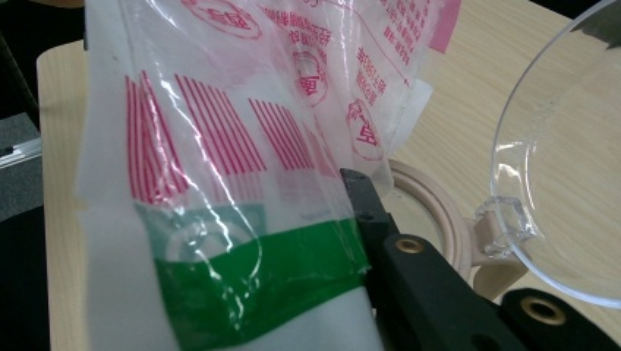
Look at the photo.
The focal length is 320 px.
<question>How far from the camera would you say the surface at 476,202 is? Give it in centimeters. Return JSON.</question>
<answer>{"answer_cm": 24.1}</answer>
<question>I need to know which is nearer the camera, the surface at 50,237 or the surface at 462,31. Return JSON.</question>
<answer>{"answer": "surface at 50,237"}</answer>
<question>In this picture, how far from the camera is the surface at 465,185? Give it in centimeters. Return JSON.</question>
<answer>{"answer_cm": 25.1}</answer>
